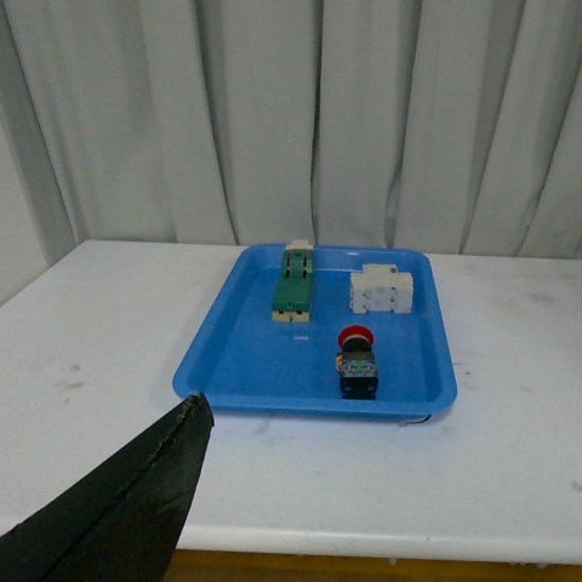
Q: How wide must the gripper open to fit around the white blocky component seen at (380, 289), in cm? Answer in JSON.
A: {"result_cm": 7.5}
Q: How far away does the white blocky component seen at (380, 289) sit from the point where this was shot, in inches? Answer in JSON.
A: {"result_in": 23.3}
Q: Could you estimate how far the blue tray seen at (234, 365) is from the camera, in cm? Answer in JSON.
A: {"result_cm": 51.0}
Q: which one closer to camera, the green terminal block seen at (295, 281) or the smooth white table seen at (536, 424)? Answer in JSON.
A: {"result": "smooth white table"}
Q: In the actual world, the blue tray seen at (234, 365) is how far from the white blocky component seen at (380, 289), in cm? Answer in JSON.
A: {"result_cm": 19.5}
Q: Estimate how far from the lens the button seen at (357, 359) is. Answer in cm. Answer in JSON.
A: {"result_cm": 47.2}
